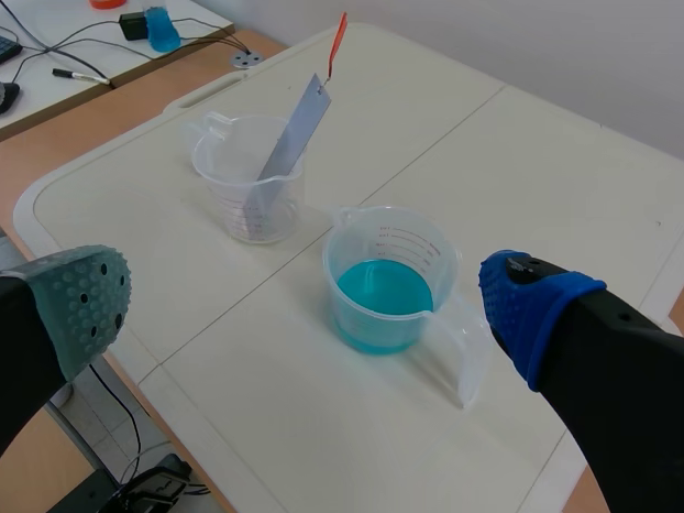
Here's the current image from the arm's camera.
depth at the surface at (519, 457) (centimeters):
30.4
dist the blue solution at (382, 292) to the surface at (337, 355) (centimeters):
6.2
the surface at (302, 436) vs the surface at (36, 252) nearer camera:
surface at (302, 436)
